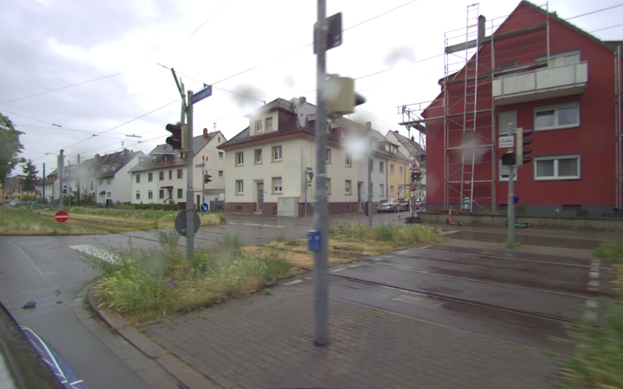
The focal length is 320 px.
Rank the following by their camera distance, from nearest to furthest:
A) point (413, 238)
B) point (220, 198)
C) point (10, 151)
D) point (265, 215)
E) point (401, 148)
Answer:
point (413, 238) < point (10, 151) < point (265, 215) < point (220, 198) < point (401, 148)

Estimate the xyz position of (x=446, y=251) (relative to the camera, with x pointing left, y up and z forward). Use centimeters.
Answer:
(-397, -160, 921)

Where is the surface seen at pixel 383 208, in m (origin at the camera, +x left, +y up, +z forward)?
(-7.78, -1.53, 32.71)

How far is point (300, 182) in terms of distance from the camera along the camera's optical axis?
87.7 feet

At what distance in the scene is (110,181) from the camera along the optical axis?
6551cm

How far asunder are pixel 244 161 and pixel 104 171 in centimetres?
5296

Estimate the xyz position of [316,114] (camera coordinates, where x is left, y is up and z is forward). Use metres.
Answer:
(-0.10, 0.79, 3.33)

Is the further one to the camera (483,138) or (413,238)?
(483,138)

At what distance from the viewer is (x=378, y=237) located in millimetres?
11403

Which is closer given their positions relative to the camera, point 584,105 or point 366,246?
point 366,246

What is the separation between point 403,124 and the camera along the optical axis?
21.5m

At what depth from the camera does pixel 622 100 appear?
16.0 meters

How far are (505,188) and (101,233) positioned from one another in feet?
70.4

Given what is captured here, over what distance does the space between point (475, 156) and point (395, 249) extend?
13.3 m

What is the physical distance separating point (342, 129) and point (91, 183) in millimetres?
65237

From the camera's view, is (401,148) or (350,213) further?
(401,148)

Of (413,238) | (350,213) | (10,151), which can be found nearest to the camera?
(413,238)

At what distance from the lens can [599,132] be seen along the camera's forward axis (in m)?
16.5

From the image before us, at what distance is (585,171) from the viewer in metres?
16.8

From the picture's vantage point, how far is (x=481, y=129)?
19650 mm

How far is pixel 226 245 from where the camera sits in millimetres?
10699

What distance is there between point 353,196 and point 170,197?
1164 inches

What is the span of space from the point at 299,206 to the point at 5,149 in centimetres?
1997
